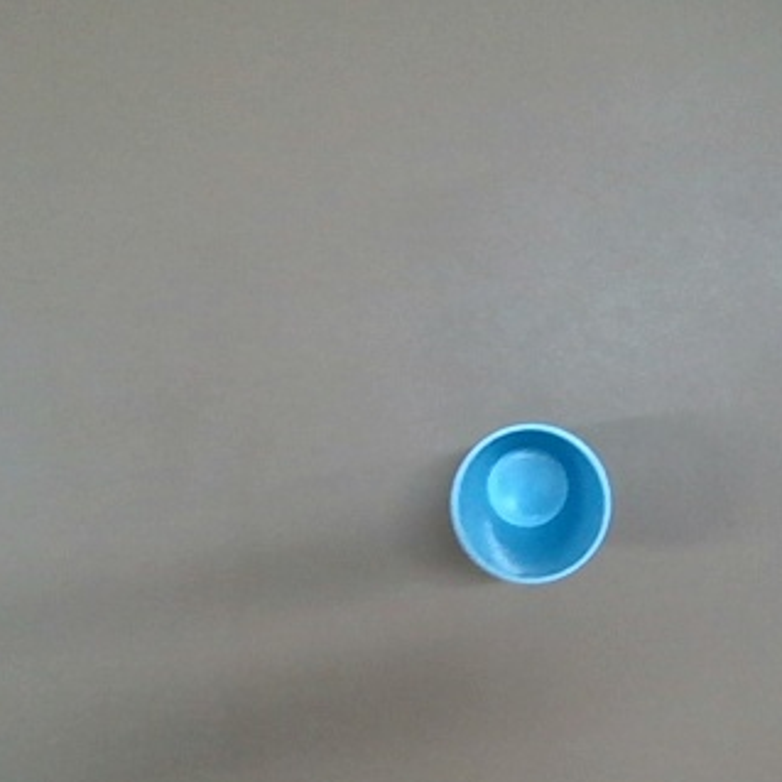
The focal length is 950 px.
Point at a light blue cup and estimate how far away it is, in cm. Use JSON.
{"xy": [533, 493], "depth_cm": 56.6}
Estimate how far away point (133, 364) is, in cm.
56.5
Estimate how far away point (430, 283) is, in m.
0.555
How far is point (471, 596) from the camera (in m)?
0.577
